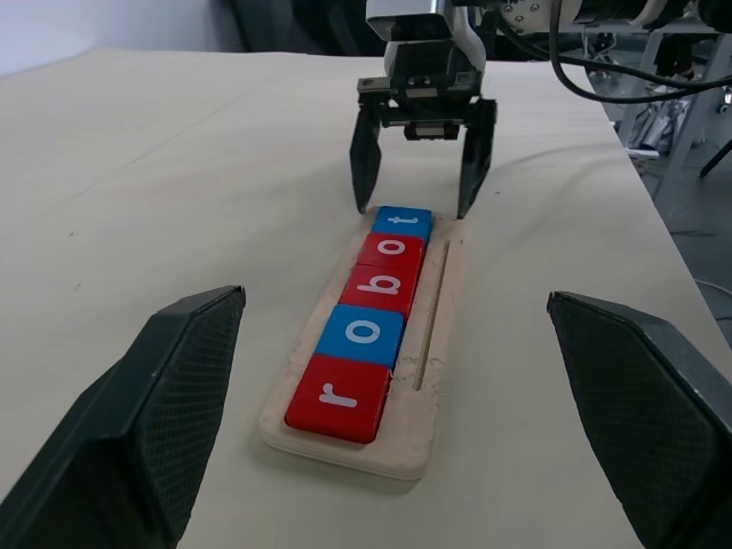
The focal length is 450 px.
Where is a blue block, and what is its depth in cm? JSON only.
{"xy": [364, 334], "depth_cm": 17.3}
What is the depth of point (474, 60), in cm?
26.1
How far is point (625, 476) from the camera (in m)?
0.074
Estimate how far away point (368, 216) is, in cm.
26.5
